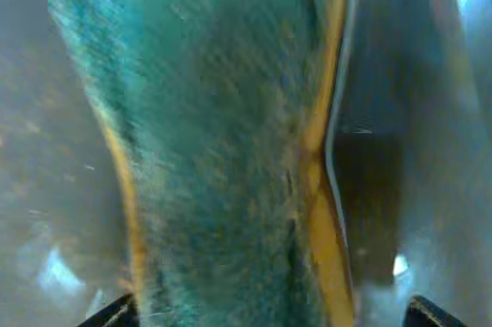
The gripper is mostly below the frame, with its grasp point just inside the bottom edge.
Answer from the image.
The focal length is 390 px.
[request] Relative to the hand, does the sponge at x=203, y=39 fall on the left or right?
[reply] I'd say left.
